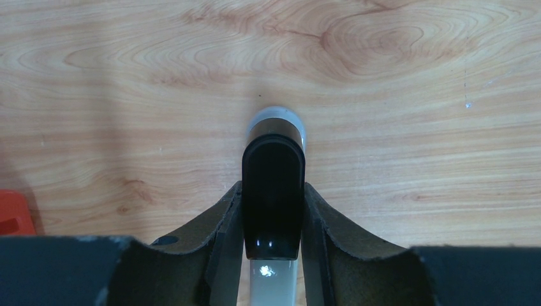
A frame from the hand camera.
Query: In this image, which is closer: the spot at pixel (x=249, y=233) or the spot at pixel (x=431, y=62)?
Result: spot at pixel (x=249, y=233)
Query: Please estimate how far the spot at pixel (x=99, y=94) lies from the spot at pixel (x=36, y=63). Give it in cm. Digits only.
Result: 4.6
Query: Please report the distance between the lens and the spot at pixel (x=149, y=19). Give it in cm. Digits only.
Result: 17.5
Query: how far away is the spot at pixel (x=469, y=78) from the camera in this shot
Give it in cm. Digits only.
Result: 17.2
Query: dist the spot at pixel (x=469, y=78) to the spot at pixel (x=376, y=105) in cm? Digits only.
Result: 6.0
Query: How far from the camera would you say the spot at pixel (x=36, y=63) is in cm? Digits only.
Result: 18.2
Query: Guess how far the spot at pixel (x=99, y=94) is from the lens. Give it in cm. Digits only.
Result: 18.3
